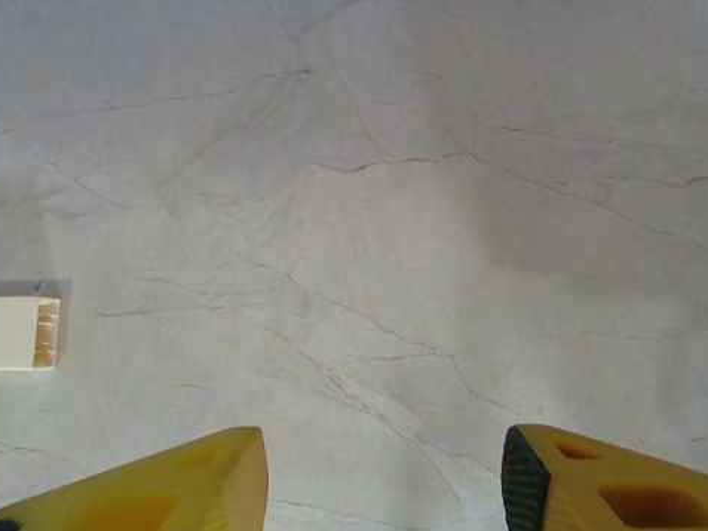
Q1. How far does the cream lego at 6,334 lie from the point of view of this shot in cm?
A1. 26 cm

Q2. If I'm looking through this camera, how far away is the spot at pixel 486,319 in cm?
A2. 24 cm

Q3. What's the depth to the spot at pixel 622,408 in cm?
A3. 22 cm

